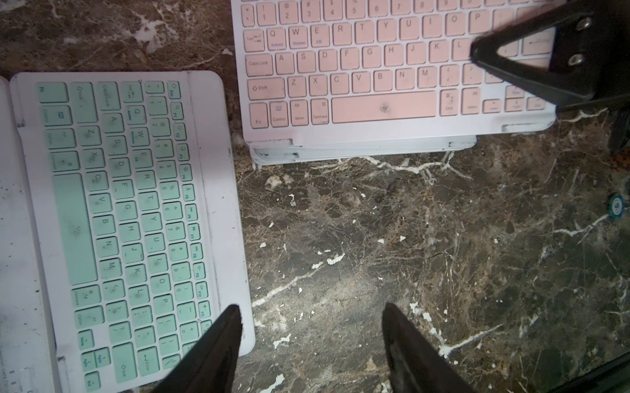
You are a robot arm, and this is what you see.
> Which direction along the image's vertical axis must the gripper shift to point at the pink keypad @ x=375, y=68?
up
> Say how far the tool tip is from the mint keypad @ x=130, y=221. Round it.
0.18 metres
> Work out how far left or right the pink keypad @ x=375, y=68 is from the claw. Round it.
right 0.05 metres
